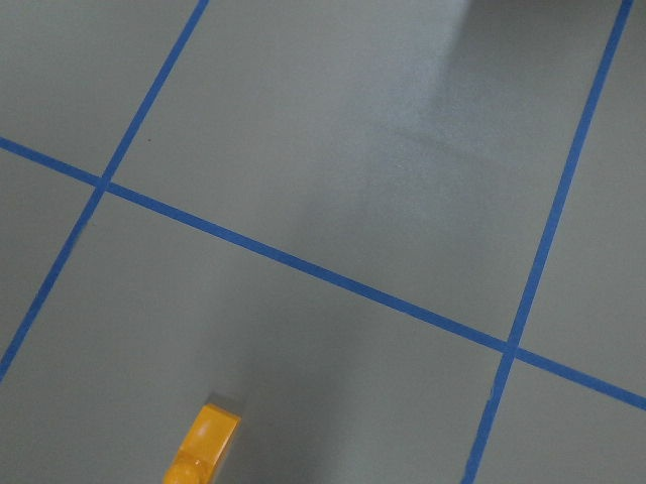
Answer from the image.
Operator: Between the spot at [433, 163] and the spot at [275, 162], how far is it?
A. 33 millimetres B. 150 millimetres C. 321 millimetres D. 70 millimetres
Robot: B
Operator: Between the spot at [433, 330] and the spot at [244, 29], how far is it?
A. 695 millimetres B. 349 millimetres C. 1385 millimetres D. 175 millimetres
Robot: B
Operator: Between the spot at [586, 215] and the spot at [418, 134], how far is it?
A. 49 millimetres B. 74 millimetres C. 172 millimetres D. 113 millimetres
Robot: C
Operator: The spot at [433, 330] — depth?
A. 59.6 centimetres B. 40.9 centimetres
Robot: B
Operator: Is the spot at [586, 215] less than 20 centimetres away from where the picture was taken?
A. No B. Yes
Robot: A
